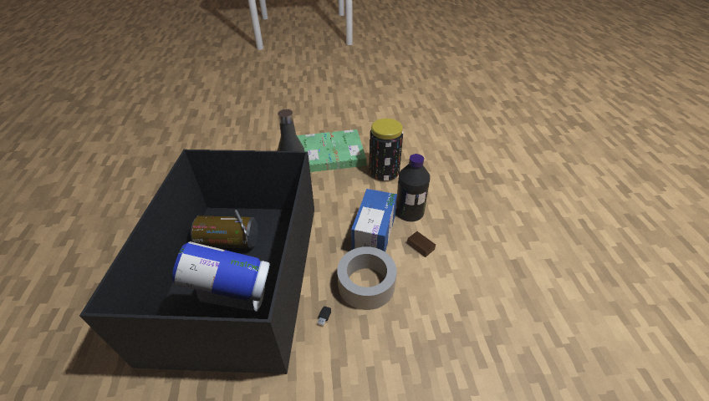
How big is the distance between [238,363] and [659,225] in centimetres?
92.6

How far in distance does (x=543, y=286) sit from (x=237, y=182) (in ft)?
2.201

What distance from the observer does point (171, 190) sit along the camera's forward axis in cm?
73.0

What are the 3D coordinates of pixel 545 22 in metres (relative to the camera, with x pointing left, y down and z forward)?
(-0.910, -0.847, 1.789)

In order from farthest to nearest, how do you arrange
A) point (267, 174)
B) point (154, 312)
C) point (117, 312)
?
point (267, 174)
point (154, 312)
point (117, 312)

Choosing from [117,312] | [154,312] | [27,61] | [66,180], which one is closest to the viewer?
[117,312]

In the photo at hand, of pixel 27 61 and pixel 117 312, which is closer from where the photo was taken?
pixel 117 312

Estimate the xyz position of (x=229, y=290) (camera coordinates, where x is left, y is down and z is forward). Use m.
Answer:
(0.191, 0.137, 0.574)

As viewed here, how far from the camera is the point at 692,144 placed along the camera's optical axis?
3.500 feet

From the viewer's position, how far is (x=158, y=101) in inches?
50.00

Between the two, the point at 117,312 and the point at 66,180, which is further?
the point at 66,180

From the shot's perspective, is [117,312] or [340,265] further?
[340,265]

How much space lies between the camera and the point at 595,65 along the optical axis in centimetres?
144.7

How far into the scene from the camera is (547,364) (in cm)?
62.3

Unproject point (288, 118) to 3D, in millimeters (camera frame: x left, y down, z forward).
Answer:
(133, -167, 760)

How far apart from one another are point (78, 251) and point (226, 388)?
1.567 feet

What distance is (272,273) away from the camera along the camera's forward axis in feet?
2.477

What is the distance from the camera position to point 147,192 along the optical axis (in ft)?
3.077

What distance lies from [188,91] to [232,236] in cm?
79.8

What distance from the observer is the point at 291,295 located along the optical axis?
634mm

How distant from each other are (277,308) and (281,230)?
31.8 centimetres

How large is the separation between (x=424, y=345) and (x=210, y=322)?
1.169 feet

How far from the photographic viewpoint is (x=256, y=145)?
1080 millimetres
